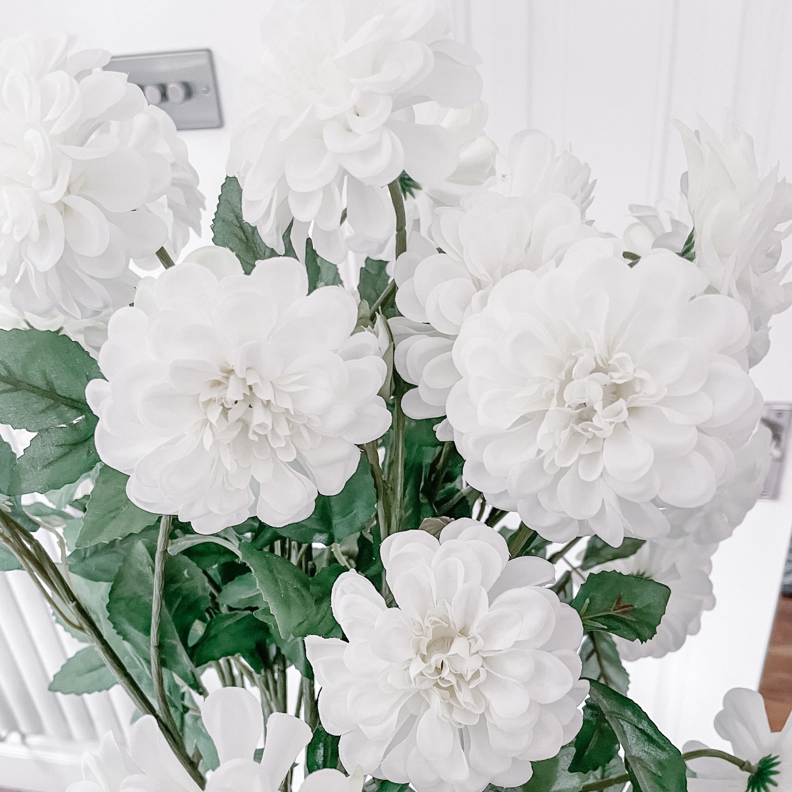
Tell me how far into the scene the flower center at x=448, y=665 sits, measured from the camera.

About 0.391m

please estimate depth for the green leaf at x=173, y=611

About 0.508m

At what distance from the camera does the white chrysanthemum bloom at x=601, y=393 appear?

About 0.372m

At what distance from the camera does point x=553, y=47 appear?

About 0.657m

